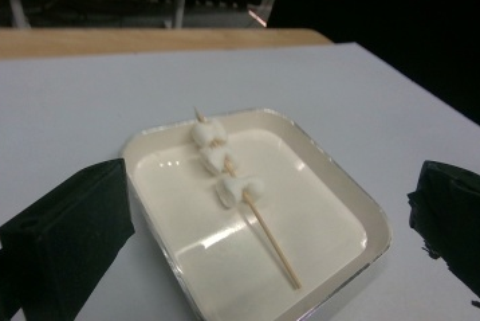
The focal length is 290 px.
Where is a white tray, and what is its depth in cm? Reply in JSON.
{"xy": [325, 216], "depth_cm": 21.4}
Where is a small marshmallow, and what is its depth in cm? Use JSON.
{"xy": [213, 155], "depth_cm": 20.2}
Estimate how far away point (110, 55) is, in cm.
29.0
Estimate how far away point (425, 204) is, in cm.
8.1
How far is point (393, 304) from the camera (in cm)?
18.1
